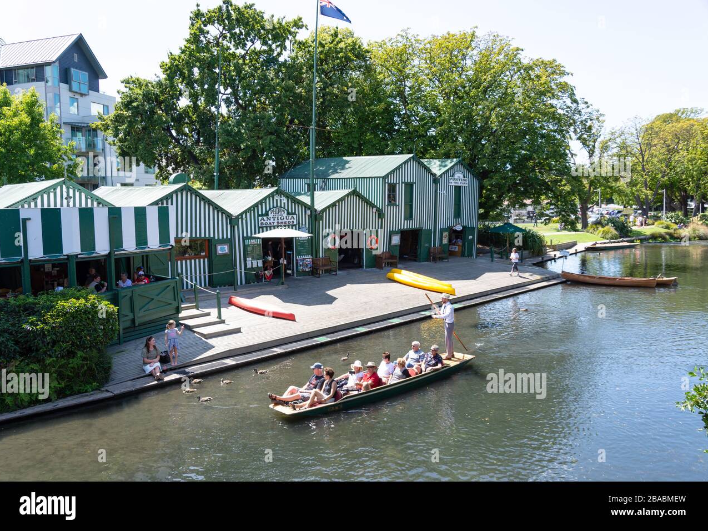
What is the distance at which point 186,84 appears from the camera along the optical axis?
42062 mm

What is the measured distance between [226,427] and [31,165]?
30512 mm

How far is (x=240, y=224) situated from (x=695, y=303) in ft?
82.1

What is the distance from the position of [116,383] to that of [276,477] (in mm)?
6883

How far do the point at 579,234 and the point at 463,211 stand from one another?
27.4 metres

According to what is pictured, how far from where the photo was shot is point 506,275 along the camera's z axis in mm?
36682

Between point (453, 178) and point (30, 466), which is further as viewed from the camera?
point (453, 178)

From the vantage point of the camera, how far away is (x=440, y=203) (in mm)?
40360

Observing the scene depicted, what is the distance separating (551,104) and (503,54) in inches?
227

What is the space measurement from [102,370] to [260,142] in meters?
28.5

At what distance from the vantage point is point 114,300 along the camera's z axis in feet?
60.2

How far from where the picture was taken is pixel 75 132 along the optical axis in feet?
192

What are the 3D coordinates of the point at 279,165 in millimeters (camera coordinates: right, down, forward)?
(-5937, -7953, 43829)

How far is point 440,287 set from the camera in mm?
29934

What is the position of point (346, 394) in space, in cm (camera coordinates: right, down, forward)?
(-22, 359, 1528)

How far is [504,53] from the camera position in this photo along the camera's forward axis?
45532 millimetres

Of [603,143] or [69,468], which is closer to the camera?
[69,468]

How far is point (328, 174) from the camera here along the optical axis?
3946 centimetres

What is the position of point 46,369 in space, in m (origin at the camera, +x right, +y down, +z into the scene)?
(-8.13, 2.76, 14.53)

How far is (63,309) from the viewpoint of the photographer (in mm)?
14707
